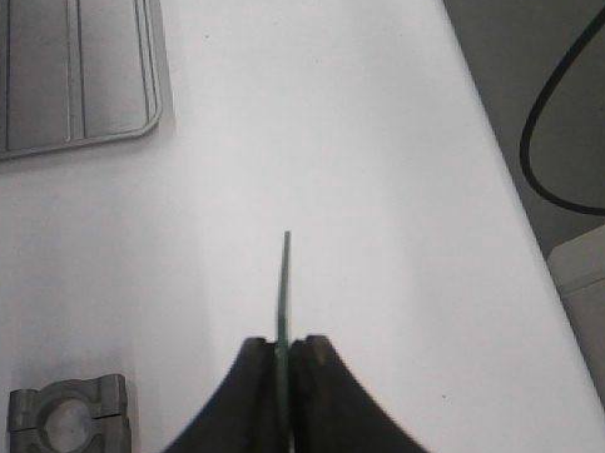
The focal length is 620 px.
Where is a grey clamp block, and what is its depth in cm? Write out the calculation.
Location: (97, 401)
Edges: (9, 432), (127, 418)
Apparent size = √((127 - 9)² + (432 - 418)²) = 119 px
True size ≈ 5.3 cm
Distance = focal length · true size / apparent size = 620 · 5.3 / 119 = 27.6 cm
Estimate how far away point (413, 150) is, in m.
0.343
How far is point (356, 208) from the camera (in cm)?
33.1
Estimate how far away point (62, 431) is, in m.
0.287
